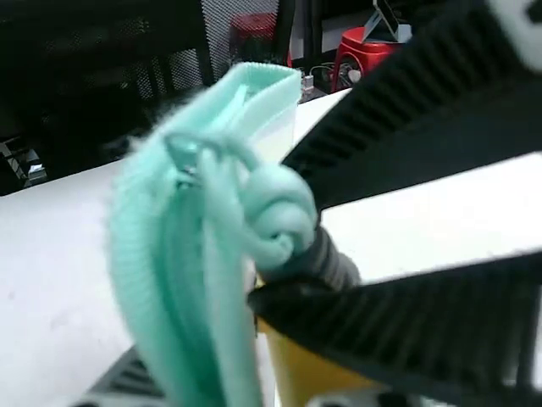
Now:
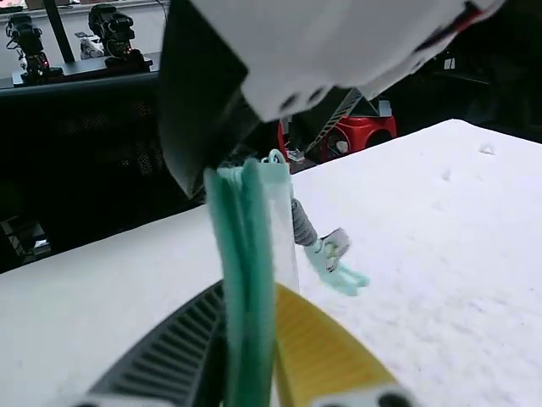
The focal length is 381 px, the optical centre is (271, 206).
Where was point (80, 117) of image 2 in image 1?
[72, 30]
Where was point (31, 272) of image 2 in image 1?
[25, 199]
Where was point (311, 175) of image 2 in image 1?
[324, 109]
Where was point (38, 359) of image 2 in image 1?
[33, 290]
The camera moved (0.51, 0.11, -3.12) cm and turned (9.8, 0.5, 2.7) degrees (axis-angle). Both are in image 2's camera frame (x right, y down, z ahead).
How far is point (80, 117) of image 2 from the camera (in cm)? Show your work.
Same point in image 1: (72, 30)
Lens distortion: small
Without the rotation = (72, 30) rotated by (-9.8, -0.5, -2.7) degrees = (73, 112)
Disparity in x = 73 - 80 = -7 px, too small to triangulate
Depth ≈ 56.2 cm
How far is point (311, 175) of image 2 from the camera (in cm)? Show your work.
Same point in image 1: (324, 109)
Lens distortion: small
Without the rotation = (324, 109) rotated by (-9.8, -0.5, -2.7) degrees = (316, 174)
Disparity in x = 316 - 311 = 5 px, too small to triangulate
Depth ≈ 58.7 cm
